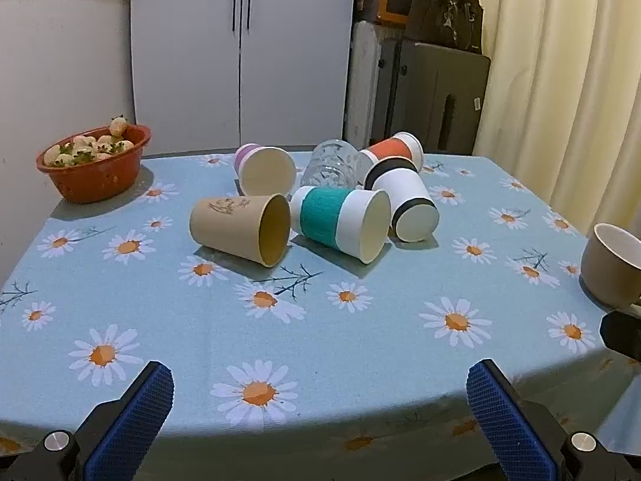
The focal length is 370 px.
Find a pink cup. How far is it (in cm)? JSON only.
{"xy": [264, 168], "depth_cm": 44.0}
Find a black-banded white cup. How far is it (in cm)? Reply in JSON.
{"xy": [405, 203], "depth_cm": 38.7}
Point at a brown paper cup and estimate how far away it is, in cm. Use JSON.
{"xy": [241, 228], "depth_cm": 32.6}
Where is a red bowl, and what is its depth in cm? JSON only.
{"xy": [94, 164], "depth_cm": 39.3}
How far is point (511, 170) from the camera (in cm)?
120.2
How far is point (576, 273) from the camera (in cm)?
38.9
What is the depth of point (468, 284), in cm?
36.0
